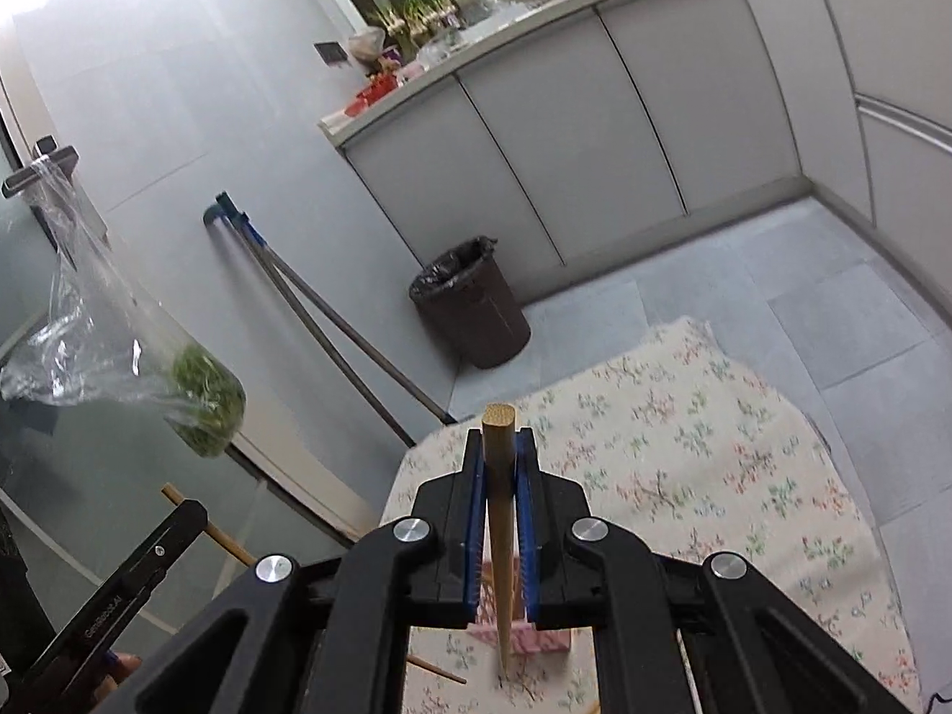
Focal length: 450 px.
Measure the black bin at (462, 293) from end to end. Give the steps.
Actual span ≈ 36.6 cm
Opposite edges: (445, 252), (492, 366)
Span in pixels = √((492 - 445)² + (366 - 252)²) = 123 px
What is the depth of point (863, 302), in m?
0.737
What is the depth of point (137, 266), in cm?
52.8
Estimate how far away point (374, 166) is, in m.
1.208
